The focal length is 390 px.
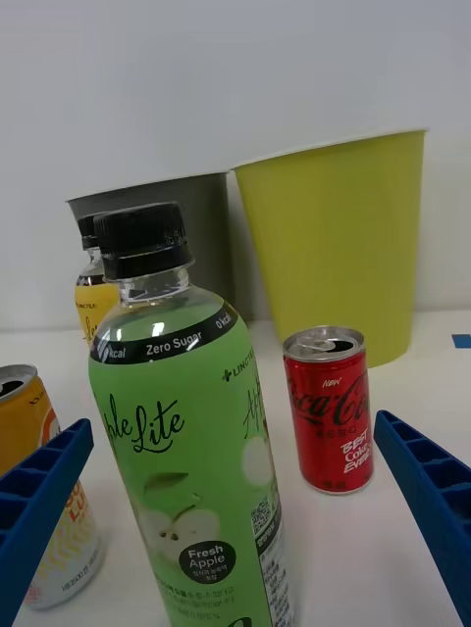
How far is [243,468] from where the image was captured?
5.44 inches

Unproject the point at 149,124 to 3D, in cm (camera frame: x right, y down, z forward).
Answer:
(-11.9, -26.8, 54.0)

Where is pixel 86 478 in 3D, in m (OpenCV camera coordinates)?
(-0.123, 0.137, 0.319)

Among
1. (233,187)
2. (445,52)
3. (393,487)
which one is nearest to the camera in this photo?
(393,487)

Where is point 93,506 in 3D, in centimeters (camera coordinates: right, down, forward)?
(-10.6, 14.5, 28.7)

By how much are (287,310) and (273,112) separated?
0.260m

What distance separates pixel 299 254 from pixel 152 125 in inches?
12.52

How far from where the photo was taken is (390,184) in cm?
34.0

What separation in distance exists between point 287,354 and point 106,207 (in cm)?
26.6

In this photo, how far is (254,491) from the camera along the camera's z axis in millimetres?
144

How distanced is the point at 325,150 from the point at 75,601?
363 millimetres

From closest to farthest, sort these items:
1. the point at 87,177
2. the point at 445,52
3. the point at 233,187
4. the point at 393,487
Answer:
the point at 393,487, the point at 445,52, the point at 233,187, the point at 87,177

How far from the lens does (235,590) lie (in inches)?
5.86

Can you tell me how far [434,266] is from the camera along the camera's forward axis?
0.496 metres

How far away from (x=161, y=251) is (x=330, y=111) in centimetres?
43.2

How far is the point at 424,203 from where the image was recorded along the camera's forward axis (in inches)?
18.58

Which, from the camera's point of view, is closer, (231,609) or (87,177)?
(231,609)

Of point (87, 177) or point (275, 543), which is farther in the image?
point (87, 177)

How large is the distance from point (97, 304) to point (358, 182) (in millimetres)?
240

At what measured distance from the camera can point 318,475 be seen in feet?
0.844

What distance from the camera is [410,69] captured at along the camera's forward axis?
0.424 metres

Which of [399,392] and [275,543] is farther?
[399,392]

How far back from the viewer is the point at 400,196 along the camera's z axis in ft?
1.151
